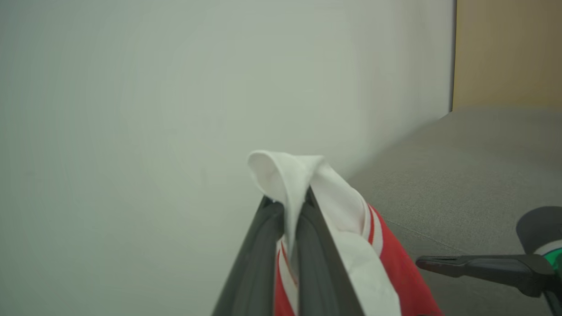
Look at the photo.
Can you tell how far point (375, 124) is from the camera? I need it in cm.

92.2 centimetres.

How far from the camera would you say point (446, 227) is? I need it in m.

0.430 metres.

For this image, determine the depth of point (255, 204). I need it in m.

0.649 metres.

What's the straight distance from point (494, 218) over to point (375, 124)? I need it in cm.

57.4 centimetres.

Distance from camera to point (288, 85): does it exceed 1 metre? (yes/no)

No.

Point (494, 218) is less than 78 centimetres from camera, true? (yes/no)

Yes.

